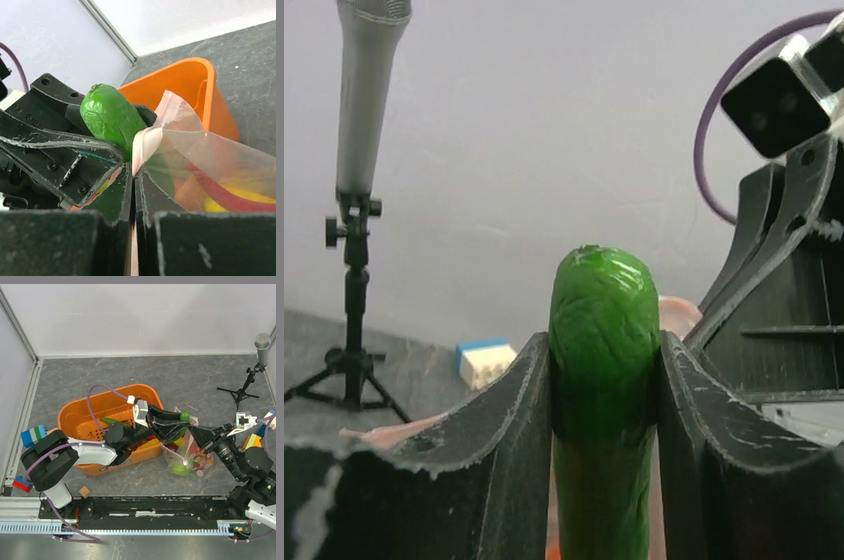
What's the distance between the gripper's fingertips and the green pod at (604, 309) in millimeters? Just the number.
37
